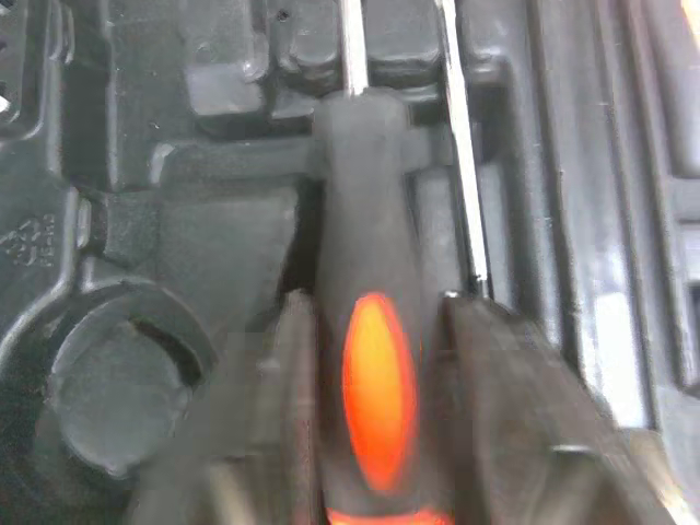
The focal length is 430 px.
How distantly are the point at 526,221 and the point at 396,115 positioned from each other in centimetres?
3.9

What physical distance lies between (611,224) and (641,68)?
1.47 inches

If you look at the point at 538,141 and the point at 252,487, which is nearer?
the point at 252,487

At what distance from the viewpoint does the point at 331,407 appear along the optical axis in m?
0.084

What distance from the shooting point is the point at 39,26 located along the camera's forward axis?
0.114 metres

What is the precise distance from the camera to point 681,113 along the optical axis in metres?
0.094

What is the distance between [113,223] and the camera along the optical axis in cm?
11.0

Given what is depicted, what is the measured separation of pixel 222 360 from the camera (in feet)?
0.237

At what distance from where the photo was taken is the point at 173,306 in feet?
0.331

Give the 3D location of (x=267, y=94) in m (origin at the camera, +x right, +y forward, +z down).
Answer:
(-0.021, 0.110, -0.043)

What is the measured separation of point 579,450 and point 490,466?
18 mm

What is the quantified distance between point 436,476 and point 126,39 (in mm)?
140

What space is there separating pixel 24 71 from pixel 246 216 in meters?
0.070

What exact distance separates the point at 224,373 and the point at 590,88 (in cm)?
9.9

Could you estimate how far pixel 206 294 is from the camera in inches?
3.92

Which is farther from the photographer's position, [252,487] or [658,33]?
[658,33]

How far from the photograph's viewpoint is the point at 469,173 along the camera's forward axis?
0.339ft

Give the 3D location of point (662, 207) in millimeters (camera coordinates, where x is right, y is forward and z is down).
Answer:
(68, 92, -12)

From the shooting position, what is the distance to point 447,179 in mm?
104

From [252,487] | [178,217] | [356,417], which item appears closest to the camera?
[252,487]

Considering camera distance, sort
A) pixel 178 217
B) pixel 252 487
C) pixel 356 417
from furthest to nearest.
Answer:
pixel 178 217 → pixel 356 417 → pixel 252 487

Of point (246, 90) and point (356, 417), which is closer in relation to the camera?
point (356, 417)

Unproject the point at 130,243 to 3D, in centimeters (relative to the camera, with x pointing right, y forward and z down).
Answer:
(-5.5, 10.8, -0.5)
